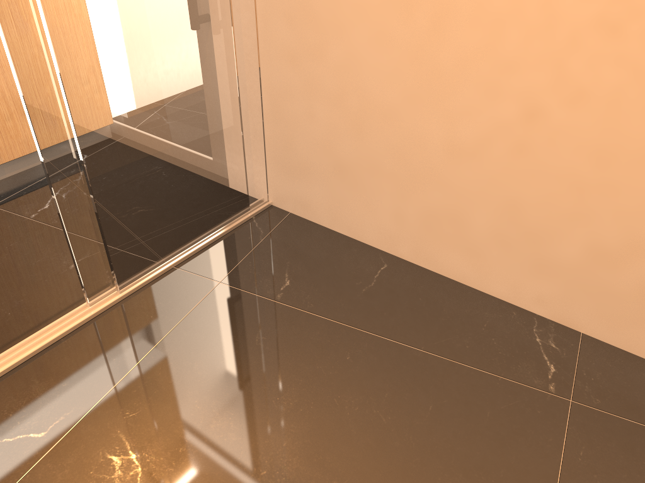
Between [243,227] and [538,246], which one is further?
[243,227]

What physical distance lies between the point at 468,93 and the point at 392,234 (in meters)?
0.71

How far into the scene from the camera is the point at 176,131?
6.89 ft

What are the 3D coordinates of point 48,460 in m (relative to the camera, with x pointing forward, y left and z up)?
(1.59, 0.78, -0.62)

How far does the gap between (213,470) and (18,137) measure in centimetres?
217

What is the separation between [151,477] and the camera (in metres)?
1.54

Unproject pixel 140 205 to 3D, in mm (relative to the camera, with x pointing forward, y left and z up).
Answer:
(2081, 679, 135)

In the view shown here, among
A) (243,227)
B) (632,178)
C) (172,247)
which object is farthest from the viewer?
(243,227)

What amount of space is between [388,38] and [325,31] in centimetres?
27

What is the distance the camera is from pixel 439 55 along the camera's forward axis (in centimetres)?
184

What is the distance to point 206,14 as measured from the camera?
202cm

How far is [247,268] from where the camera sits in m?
2.31

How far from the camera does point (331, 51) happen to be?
2099 millimetres

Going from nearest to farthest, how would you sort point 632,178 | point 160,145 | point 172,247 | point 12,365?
point 632,178
point 12,365
point 160,145
point 172,247

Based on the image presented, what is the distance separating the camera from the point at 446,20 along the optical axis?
178 cm

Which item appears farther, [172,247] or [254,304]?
[172,247]

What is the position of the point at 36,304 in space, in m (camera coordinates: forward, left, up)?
(2.14, 1.09, -0.24)

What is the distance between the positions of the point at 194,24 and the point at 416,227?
1130mm

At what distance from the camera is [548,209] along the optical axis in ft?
6.12

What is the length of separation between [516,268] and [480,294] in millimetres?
192

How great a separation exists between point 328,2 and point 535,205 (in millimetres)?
1023

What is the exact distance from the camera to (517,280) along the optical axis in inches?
81.6
